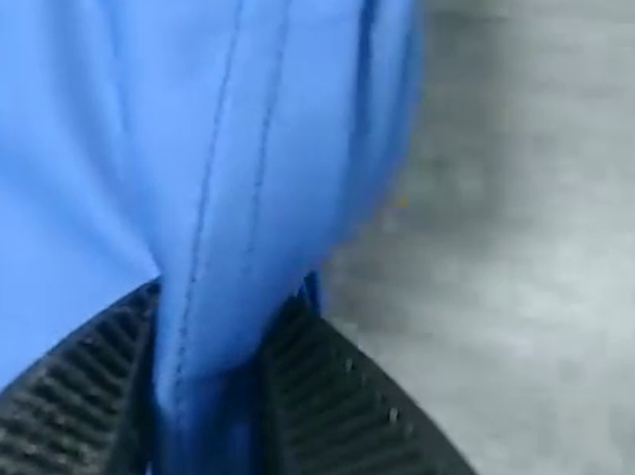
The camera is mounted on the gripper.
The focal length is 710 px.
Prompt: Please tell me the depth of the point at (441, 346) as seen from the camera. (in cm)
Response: 18.8

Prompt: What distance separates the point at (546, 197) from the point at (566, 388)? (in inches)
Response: 2.0

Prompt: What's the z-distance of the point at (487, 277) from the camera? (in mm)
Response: 181

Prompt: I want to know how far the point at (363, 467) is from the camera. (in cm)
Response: 9.1

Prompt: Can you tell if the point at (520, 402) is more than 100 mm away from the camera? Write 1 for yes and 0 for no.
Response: 1

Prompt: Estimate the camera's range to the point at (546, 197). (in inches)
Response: 6.8

